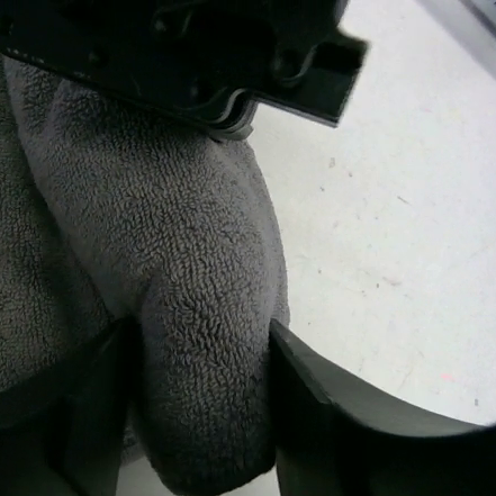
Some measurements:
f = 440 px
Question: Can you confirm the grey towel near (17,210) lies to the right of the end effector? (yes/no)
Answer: No.

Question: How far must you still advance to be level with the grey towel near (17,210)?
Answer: About 3.1 centimeters.

